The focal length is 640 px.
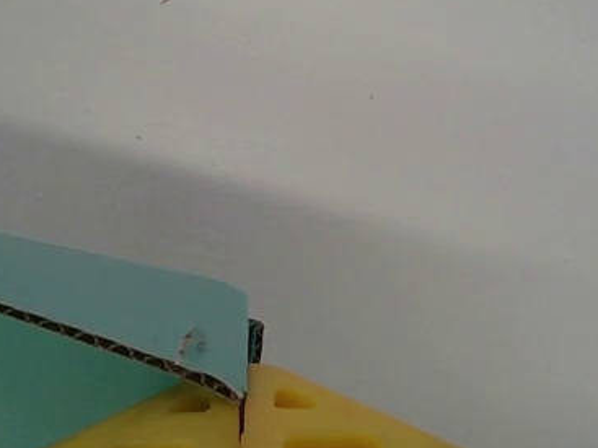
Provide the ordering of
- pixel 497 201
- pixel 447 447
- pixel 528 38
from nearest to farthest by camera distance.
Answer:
pixel 447 447 < pixel 497 201 < pixel 528 38

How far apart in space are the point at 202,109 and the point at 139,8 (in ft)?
0.19

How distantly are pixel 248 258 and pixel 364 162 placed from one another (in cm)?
6.3

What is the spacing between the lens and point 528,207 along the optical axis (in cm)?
26.1

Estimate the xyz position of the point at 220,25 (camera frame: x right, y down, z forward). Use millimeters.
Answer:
(-34, -87, 269)

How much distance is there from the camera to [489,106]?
279 mm

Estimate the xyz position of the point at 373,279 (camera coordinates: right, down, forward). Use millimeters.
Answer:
(26, 19, 234)

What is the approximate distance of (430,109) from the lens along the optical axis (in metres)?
0.27

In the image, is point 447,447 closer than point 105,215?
Yes

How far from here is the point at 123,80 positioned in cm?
24.8

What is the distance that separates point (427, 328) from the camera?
23.1 cm

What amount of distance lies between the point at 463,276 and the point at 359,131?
6.9 centimetres

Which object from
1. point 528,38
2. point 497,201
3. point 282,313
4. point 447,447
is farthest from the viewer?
point 528,38

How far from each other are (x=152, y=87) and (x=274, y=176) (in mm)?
62

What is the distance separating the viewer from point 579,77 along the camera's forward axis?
11.65 inches

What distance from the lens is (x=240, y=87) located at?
258mm

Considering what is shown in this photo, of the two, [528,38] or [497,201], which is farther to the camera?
[528,38]

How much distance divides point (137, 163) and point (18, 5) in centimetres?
9.4

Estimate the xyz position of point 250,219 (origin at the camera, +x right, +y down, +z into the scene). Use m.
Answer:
(-0.018, -0.002, 0.234)

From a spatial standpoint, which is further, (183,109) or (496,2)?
(496,2)

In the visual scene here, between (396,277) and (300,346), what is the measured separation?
0.145 ft

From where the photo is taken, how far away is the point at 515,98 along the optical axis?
284mm

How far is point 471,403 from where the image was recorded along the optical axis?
22.3 centimetres
